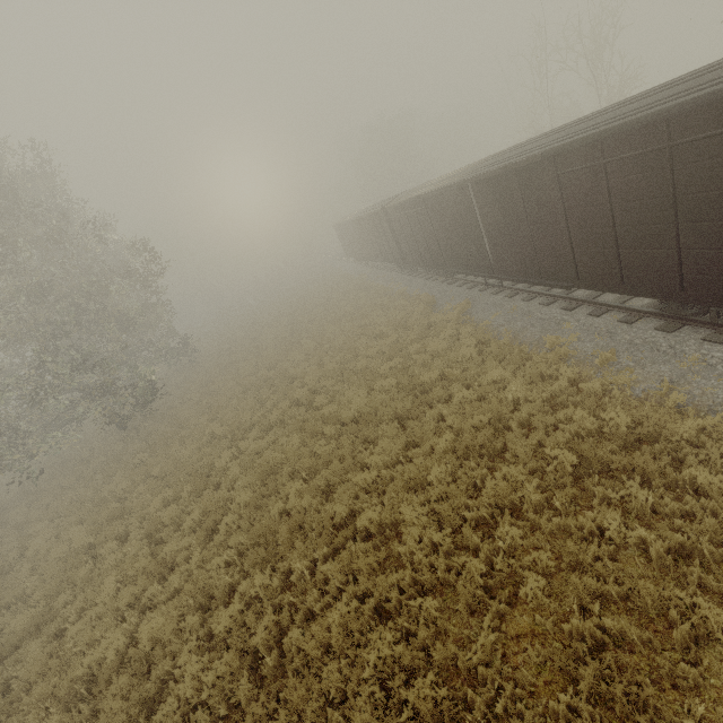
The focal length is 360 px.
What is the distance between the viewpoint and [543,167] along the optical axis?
9031 mm

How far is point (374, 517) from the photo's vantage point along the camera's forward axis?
25.2ft

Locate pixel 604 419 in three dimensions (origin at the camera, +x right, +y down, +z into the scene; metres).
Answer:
(5.28, 1.26, 7.85)

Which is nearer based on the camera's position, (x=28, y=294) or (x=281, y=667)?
(x=281, y=667)

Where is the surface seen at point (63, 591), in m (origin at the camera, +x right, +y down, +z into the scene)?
(-8.65, 6.68, 10.50)

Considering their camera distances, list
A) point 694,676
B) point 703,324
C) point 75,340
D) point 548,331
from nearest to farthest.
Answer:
point 694,676
point 703,324
point 548,331
point 75,340

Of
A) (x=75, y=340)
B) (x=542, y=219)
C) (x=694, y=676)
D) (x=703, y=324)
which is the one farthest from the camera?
(x=75, y=340)

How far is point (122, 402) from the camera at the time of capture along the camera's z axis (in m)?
18.9

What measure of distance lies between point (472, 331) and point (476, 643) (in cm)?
1043

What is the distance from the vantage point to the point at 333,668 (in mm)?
5637

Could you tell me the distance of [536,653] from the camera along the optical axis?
4793 millimetres

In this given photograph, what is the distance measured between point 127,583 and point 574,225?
15.0 metres

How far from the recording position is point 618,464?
20.9 ft

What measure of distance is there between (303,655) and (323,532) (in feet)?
7.27

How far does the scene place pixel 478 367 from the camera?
39.1 feet

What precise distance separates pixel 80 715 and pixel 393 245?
22.7 meters

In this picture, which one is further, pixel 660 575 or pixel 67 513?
pixel 67 513

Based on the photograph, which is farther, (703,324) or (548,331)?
(548,331)

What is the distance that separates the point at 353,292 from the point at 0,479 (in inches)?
1109

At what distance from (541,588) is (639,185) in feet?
24.8

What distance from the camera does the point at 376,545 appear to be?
7.60 meters

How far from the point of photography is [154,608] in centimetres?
870
